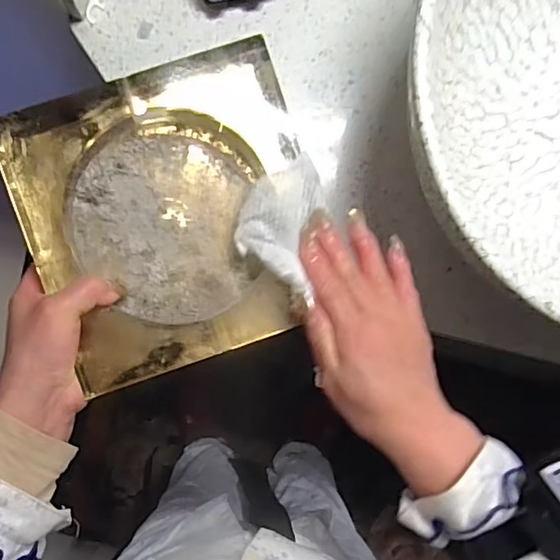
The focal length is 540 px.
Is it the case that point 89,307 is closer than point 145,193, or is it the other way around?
point 89,307

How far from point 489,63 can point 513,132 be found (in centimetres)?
6.5

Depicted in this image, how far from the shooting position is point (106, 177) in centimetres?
38.4

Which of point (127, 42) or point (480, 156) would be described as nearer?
point (480, 156)

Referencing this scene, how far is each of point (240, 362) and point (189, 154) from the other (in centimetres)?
80.3

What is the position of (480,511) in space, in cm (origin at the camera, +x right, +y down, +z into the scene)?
(11.5, 13.6, 31.3)

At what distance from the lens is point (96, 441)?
3.856 ft

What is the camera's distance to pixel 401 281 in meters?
0.394

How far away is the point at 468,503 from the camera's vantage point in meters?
0.314

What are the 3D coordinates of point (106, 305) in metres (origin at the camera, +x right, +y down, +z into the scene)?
(-0.116, 0.018, 0.346)

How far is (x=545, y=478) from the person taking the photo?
0.980 feet

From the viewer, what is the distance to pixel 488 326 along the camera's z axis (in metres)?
0.601

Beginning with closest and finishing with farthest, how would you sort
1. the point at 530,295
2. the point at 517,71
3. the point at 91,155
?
1. the point at 91,155
2. the point at 530,295
3. the point at 517,71

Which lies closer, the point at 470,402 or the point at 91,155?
the point at 91,155

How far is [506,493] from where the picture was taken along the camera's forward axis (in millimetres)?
314

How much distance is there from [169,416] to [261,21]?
0.832m

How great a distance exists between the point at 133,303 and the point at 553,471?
27.6 cm

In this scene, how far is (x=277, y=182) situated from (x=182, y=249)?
80mm

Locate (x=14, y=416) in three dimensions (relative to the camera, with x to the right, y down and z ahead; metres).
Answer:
(-0.165, 0.084, 0.305)

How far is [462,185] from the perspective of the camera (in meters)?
0.497

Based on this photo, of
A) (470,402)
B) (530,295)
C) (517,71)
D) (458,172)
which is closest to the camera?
(530,295)

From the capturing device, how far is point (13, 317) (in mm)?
339

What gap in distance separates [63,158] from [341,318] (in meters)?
0.212
